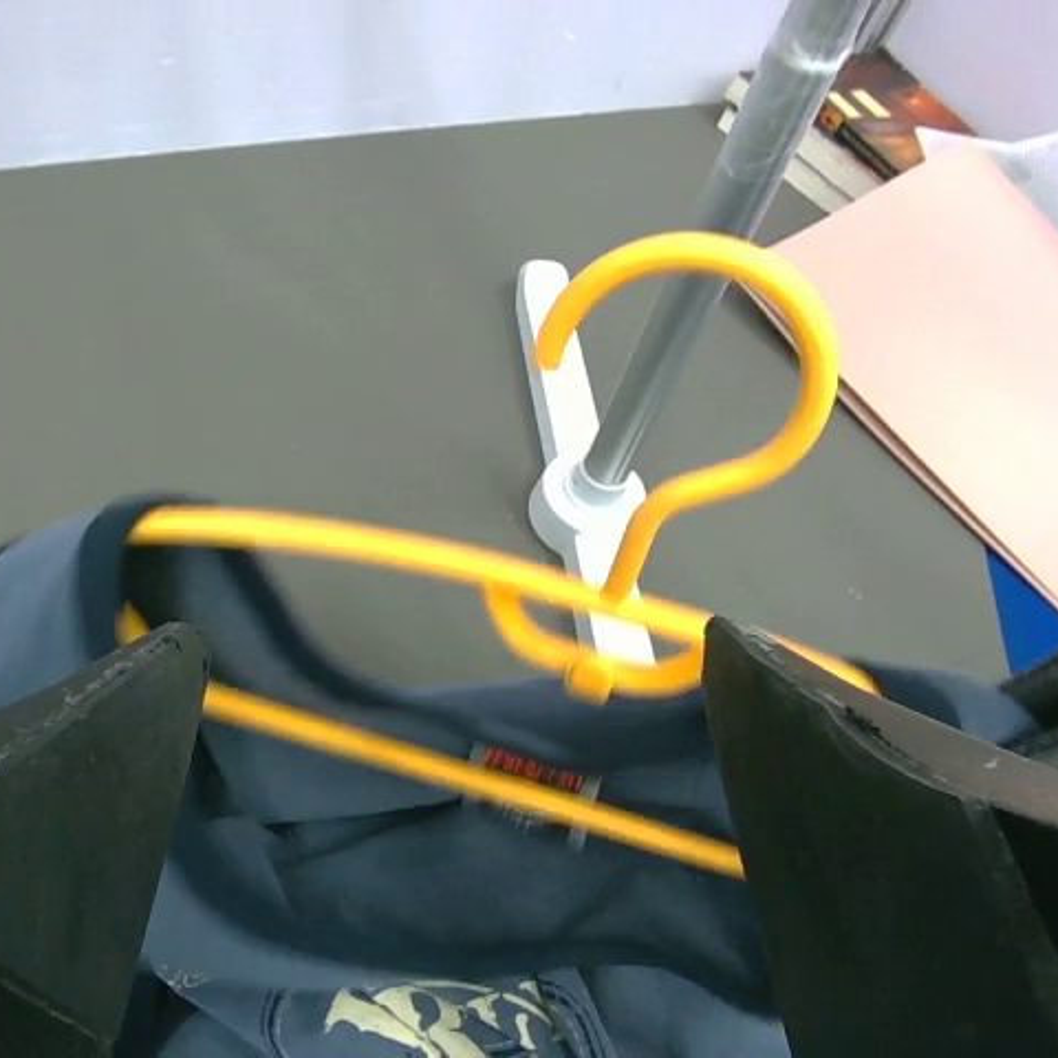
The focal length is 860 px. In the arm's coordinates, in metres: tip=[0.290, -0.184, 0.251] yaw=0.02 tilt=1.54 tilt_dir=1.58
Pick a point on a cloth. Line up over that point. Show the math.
Cloth: pixel (347, 909)
Spot straight below the gripper: (349, 904)
Gap right in the image: about -0.001 m
Gap up in the image: about -0.002 m
Image right, in the arm's axes = (cos(yaw), sin(yaw)) = (cos(0.02), sin(0.02)) = (1.000, 0.020)
Image up, in the arm's axes = (-sin(yaw), cos(yaw)) = (-0.020, 1.000)
Move = gap right * image right + gap up * image up = -0.001 * (1.000, 0.020) + (-0.002) * (-0.020, 1.000) = (-0.001, -0.002) m
Goal = tip + move = (0.290, -0.184) + (-0.001, -0.002) = (0.289, -0.186) m
Distance to move = sqrt((-0.001)^2 + (-0.002)^2) = 0.002 m
Lined up before moving (within 0.02 m)? 0.002 < 0.02, so yes
